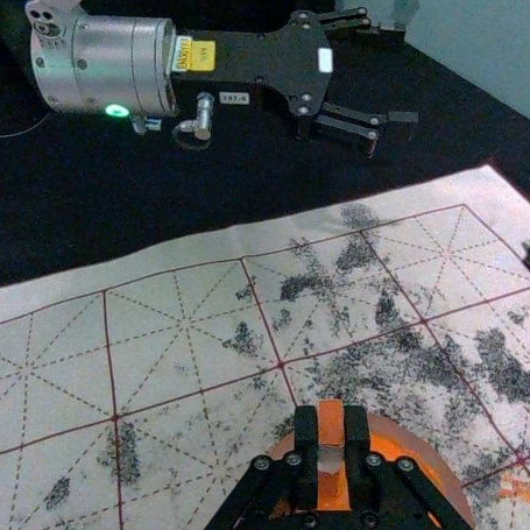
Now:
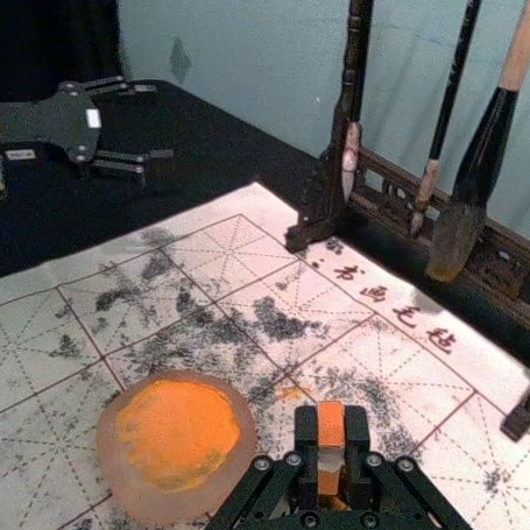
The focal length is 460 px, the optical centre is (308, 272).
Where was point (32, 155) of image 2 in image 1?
[246, 100]
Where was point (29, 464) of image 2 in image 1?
[182, 486]
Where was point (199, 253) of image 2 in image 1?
[409, 248]
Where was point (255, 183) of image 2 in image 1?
[486, 166]
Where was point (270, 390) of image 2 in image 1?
[494, 478]
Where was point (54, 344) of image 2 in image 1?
[229, 331]
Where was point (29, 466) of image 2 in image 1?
[182, 489]
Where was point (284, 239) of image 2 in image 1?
[524, 251]
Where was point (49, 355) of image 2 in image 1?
[222, 345]
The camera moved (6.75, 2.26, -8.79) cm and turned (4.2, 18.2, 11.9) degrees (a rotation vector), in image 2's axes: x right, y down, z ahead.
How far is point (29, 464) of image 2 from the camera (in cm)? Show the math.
In image 1: (182, 486)
Lens distortion: small
Without the rotation = (182, 486) rotated by (-4.2, -18.2, -11.9) degrees = (58, 605)
Disparity in y = 605 - 464 = 141 px
Pixels from centre = 605 - 272 = 333 px
Depth = (focal length * move down - pixels from centre * move ahead) / disparity = (460 * 2.26 - 333 * (-8.79)) / 141 = (1039.6 - (-2927.07)) / 141 = 3966.67 / 141 = 28.1 cm
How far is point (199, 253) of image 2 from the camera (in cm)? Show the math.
In image 1: (409, 248)
Lens distortion: small
Without the rotation = (409, 248) rotated by (-4.2, -18.2, -11.9) degrees = (259, 277)
Disparity in x = 259 - 199 = 60 px
Pixels from centre = 259 - 308 = -49 px
Depth = (focal length * move right - pixels from centre * move ahead) / disparity = (460 * 6.75 - (-49) * (-8.79)) / 60 = (3105 - 430.71) / 60 = 2674.29 / 60 = 44.6 cm
